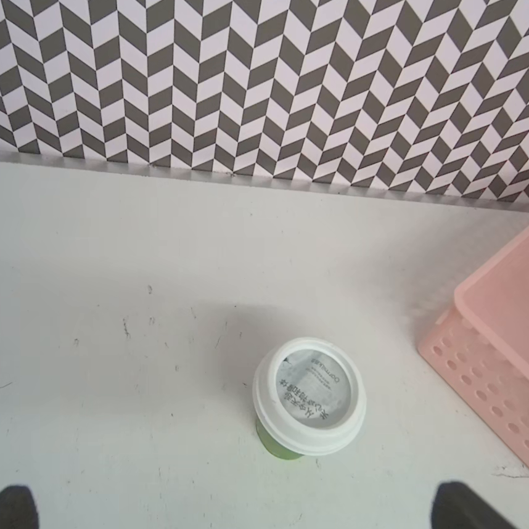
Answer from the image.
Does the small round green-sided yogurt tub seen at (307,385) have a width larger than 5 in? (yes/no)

no

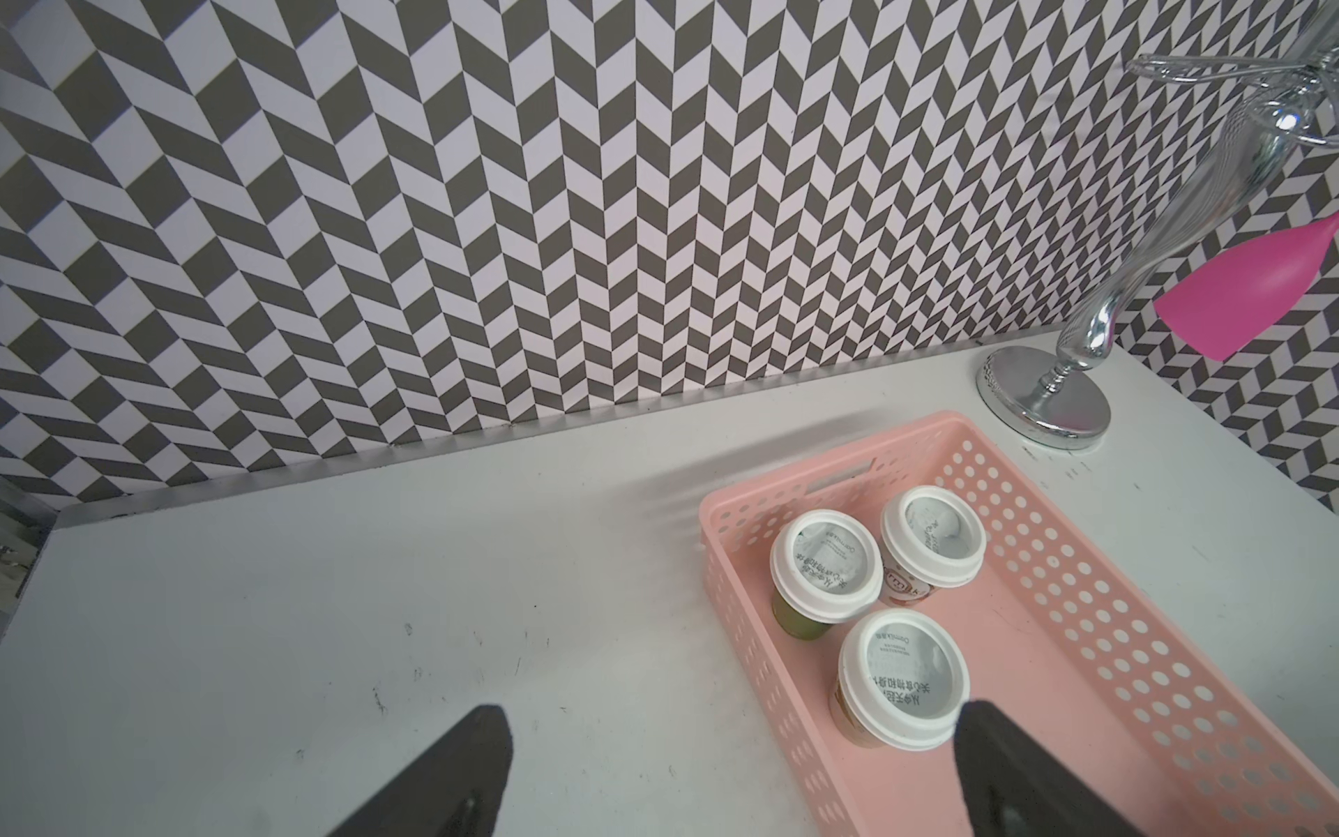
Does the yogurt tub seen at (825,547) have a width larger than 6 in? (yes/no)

no

